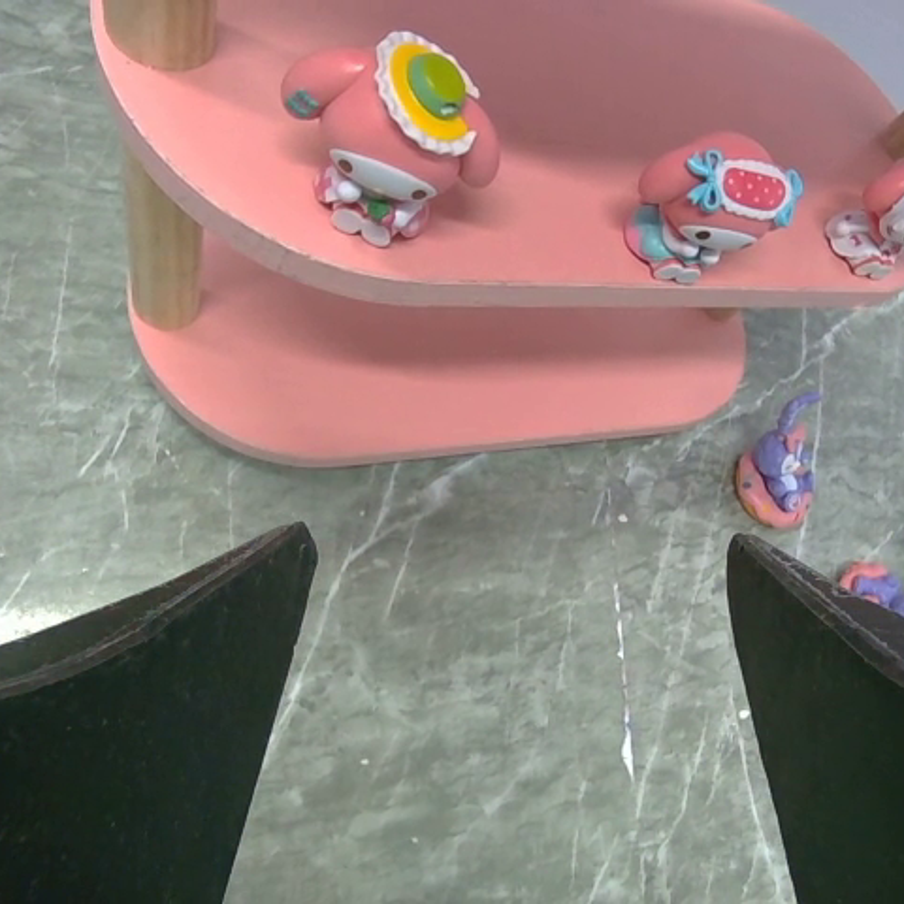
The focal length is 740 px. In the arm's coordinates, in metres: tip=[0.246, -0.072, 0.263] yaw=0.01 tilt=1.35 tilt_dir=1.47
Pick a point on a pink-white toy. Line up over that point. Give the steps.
Pink-white toy: at (407, 130)
Spot straight below the gripper: (306, 691)
Error right in the picture ~ -0.032 m, ignoring height (the point only appears right of the landing spot because of the viewpoint)
Error up in the picture ~ 0.107 m
Picture right, in the arm's axes = (cos(yaw), sin(yaw)) = (cos(0.01), sin(0.01)) = (1.000, 0.010)
Picture up, in the arm's axes = (-sin(yaw), cos(yaw)) = (-0.010, 1.000)
Move = error right * picture right + error up * picture up = -0.032 * (1.000, 0.010) + 0.107 * (-0.010, 1.000) = (-0.033, 0.107) m
New position = tip + move = (0.246, -0.072) + (-0.033, 0.107) = (0.213, 0.035) m
Length of the move = sqrt((-0.033)**2 + 0.107**2) = 0.112 m
Lined up already (within 0.02 m)? 0.112 >= 0.02, so no
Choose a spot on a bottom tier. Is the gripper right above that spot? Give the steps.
Bottom tier: at (298, 375)
Spot straight below the gripper: (306, 691)
Error right in the picture ~ -0.031 m
Error up in the picture ~ 0.153 m
Picture right, in the arm's axes = (cos(yaw), sin(yaw)) = (cos(0.01), sin(0.01)) = (1.000, 0.010)
Picture up, in the arm's axes = (-sin(yaw), cos(yaw)) = (-0.010, 1.000)
Move = error right * picture right + error up * picture up = -0.031 * (1.000, 0.010) + 0.153 * (-0.010, 1.000) = (-0.033, 0.153) m
New position = tip + move = (0.246, -0.072) + (-0.033, 0.153) = (0.213, 0.081) m
Length of the move = sqrt((-0.033)**2 + 0.153**2) = 0.157 m
Lined up (within 0.02 m)? 0.157 >= 0.02, so no
